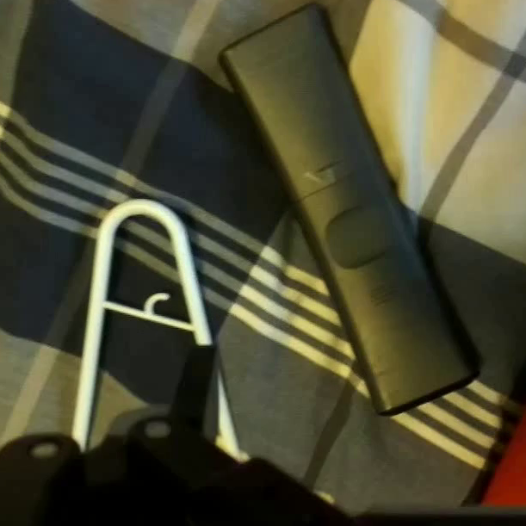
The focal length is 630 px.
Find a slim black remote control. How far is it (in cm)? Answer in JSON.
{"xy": [281, 64], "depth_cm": 29.1}
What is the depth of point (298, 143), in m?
0.296
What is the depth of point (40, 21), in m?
0.300
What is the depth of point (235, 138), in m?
0.305
